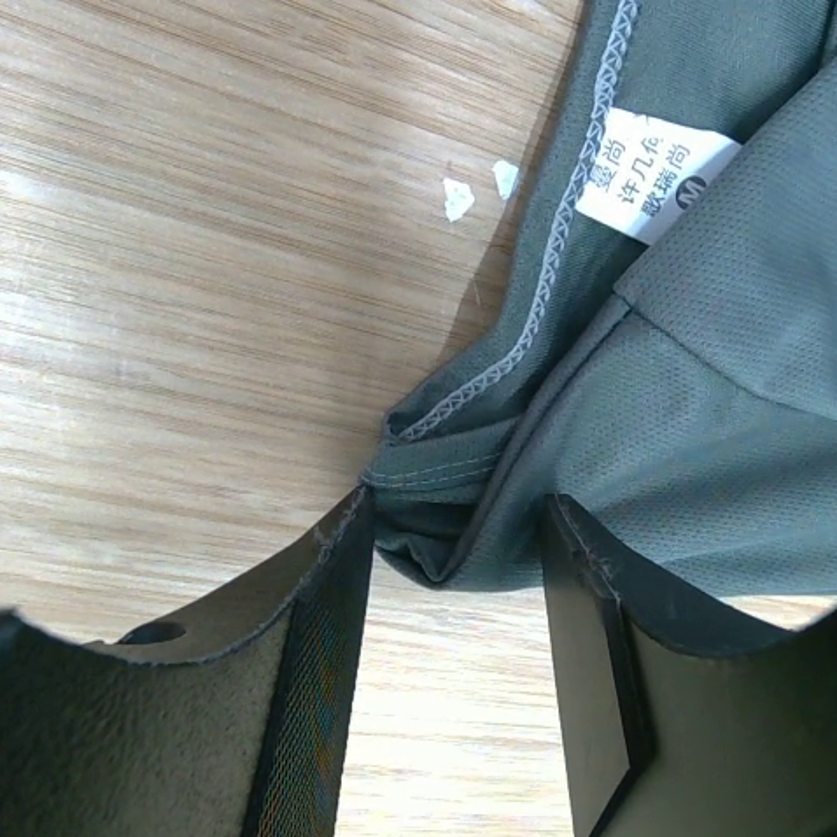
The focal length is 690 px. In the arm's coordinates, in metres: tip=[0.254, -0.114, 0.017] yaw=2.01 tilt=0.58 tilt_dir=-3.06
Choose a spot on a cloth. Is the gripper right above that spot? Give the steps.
Cloth: pixel (783, 394)
Going straight down, the gripper lands at: (460, 508)
Error right in the image ≈ 0.071 m
Error up in the image ≈ 0.023 m
Image right, in the arm's axes = (cos(yaw), sin(yaw)) = (cos(2.01), sin(2.01)) = (-0.425, 0.905)
Image up, in the arm's axes = (-sin(yaw), cos(yaw)) = (-0.905, -0.425)
Move = error right · image right + error up · image up = 0.071 · (-0.425, 0.905) + 0.023 · (-0.905, -0.425) = (-0.051, 0.054) m
New position = tip + move = (0.254, -0.114) + (-0.051, 0.054) = (0.203, -0.060) m
Length of the move = √((-0.051)² + 0.054²) = 0.074 m
Lined up (within 0.02 m)? 0.074 ≥ 0.02, so no
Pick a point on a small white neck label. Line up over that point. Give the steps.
Small white neck label: pixel (655, 165)
Going straight down, the gripper lands at: (460, 508)
Error right in the image ≈ 0.039 m
Error up in the image ≈ 0.070 m
Image right, in the arm's axes = (cos(yaw), sin(yaw)) = (cos(2.01), sin(2.01)) = (-0.425, 0.905)
Image up, in the arm's axes = (-sin(yaw), cos(yaw)) = (-0.905, -0.425)
Move = error right · image right + error up · image up = 0.039 · (-0.425, 0.905) + 0.070 · (-0.905, -0.425) = (-0.080, 0.006) m
New position = tip + move = (0.254, -0.114) + (-0.080, 0.006) = (0.174, -0.108) m
Length of the move = √((-0.080)² + 0.006²) = 0.080 m
Lined up to begin with (within 0.02 m)? 0.080 ≥ 0.02, so no
